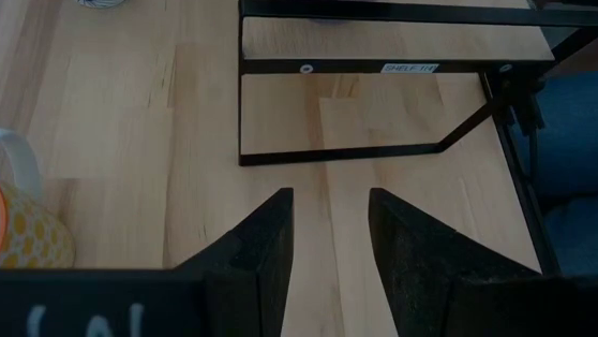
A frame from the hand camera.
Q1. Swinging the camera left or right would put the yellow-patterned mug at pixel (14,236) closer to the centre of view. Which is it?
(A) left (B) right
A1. (A)

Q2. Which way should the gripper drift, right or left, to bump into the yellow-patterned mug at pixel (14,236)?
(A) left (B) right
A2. (A)

